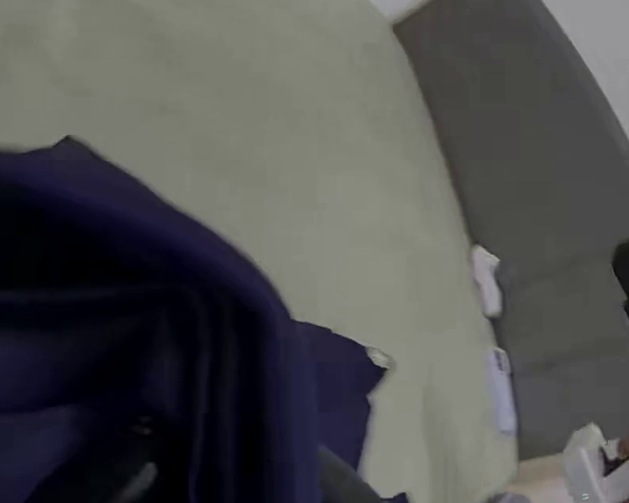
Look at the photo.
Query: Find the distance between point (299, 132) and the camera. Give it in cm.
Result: Close to 48.5 centimeters.
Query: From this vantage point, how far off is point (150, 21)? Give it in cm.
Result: Roughly 35.1 centimeters from the viewpoint.
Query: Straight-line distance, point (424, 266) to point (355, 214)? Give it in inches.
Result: Just about 6.9 inches.
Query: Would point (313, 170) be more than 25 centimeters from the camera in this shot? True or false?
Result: true
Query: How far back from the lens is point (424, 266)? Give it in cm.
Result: 63.9 centimeters or so.
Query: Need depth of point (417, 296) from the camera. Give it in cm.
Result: About 58.7 centimeters.
